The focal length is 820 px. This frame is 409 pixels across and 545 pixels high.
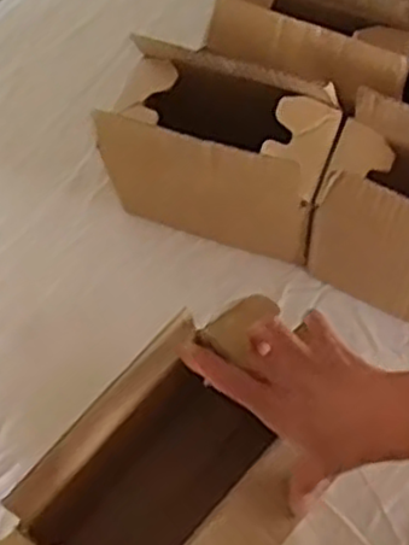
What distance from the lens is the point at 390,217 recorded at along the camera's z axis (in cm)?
59.2

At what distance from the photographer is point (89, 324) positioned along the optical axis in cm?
73.1

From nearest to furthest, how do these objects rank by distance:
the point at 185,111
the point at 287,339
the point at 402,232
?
the point at 287,339, the point at 402,232, the point at 185,111

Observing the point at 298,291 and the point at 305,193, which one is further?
the point at 298,291

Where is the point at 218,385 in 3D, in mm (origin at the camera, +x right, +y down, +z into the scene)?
(9, 73, 532)

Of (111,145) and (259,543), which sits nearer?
(259,543)

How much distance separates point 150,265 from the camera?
2.482 feet

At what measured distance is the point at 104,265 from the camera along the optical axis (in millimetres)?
757

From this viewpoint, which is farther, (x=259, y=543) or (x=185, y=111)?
(x=185, y=111)

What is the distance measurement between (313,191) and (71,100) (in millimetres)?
310

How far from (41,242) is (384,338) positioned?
1.060 ft

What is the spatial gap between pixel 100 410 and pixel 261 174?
0.695 ft

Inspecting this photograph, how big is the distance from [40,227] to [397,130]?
339 mm

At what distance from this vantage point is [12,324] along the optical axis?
0.74 m

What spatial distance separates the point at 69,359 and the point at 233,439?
6.43 inches

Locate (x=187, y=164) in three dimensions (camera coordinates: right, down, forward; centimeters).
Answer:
(-1.3, -8.5, 64.3)

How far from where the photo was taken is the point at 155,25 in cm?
86.6

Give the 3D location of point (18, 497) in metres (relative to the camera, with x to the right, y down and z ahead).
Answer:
(-0.116, 0.141, 0.522)

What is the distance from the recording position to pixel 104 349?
2.358ft

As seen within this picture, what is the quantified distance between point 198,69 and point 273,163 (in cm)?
11.6

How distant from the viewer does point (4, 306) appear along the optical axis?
74.8 cm

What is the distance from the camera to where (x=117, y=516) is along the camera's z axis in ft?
2.15

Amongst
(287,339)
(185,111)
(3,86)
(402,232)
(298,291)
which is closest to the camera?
(287,339)
